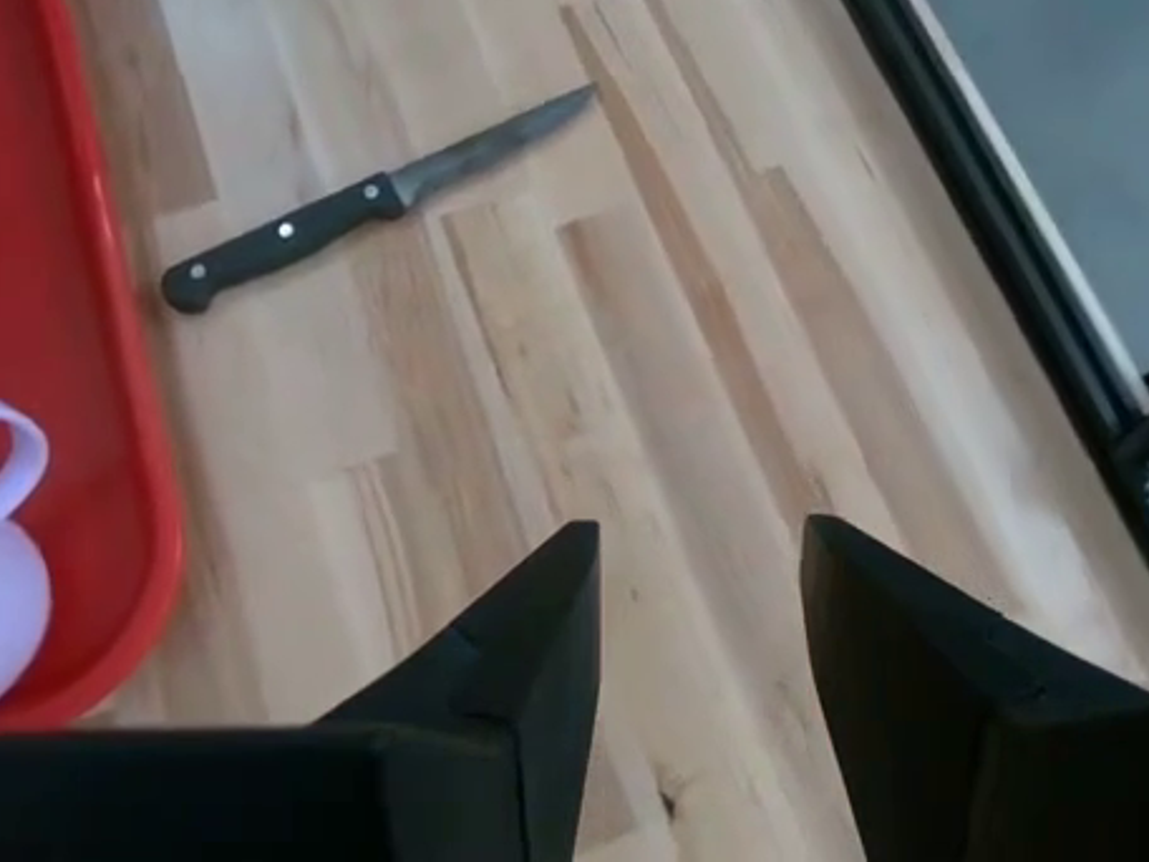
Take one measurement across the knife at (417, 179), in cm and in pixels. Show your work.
Physical size: about 20.9 cm
Opposite edges: (165, 299), (593, 96)
Apparent size = sqrt((593 - 165)^2 + (299 - 96)^2) = 474 px
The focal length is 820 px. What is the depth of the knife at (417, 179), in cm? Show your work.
Depth = focal length * physical size / apparent size = 820 * 20.9 / 474 = 36.2 cm
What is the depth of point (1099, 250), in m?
1.391
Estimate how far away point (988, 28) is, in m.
1.509
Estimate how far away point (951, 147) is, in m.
0.386
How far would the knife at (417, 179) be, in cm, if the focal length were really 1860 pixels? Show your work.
Depth = focal length * physical size / apparent size = 1860 * 20.9 / 474 = 82.0 cm
